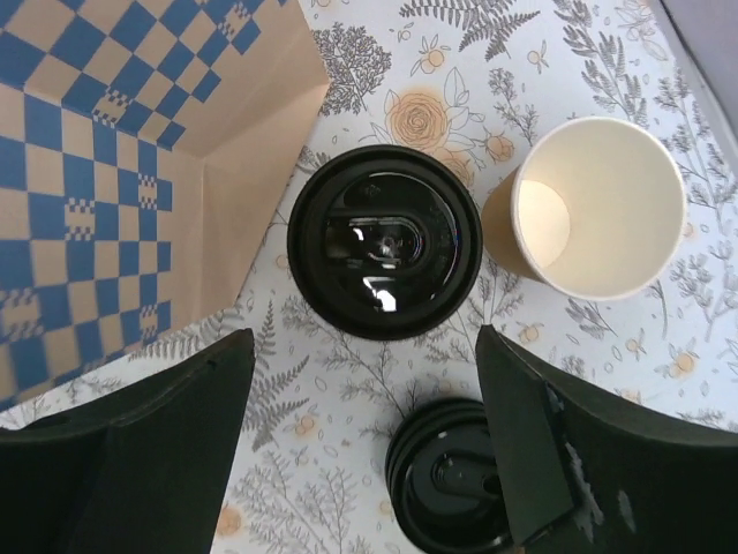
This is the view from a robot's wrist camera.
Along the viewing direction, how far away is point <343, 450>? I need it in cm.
The depth is 30.0 centimetres.

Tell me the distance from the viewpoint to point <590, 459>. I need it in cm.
Depth: 7.4 centimetres.

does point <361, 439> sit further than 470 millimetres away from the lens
No.

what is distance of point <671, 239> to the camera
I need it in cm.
Close to 21.9 centimetres.

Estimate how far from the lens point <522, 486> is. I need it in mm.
The depth is 107 millimetres.

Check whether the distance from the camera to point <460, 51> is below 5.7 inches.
No.

